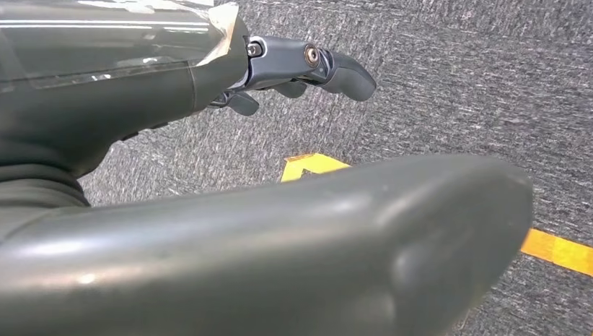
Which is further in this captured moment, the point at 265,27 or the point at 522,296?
the point at 265,27

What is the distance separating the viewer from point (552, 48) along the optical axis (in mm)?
463

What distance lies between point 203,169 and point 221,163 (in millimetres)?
46

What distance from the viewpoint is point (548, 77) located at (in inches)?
18.16

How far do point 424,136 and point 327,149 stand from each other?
161 millimetres

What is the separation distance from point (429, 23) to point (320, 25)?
18.9 centimetres

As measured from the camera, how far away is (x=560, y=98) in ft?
1.490

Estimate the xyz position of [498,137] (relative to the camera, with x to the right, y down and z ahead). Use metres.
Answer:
(0.311, -0.047, 0.473)

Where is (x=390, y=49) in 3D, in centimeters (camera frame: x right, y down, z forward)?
(16.2, -20.4, 53.4)

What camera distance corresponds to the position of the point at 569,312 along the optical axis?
428mm

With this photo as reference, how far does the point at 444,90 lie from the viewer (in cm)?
50.2

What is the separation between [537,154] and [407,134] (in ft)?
0.616

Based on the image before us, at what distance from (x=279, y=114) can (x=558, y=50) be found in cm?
44.9

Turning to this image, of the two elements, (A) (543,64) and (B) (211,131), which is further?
(B) (211,131)

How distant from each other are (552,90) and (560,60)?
0.152 ft

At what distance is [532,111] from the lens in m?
0.463

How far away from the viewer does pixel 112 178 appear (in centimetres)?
72.0

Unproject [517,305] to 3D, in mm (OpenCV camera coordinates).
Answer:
(323, 200, 446)

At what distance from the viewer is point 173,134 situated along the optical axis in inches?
26.35

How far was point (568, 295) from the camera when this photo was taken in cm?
43.0

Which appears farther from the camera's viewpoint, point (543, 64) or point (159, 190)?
point (159, 190)
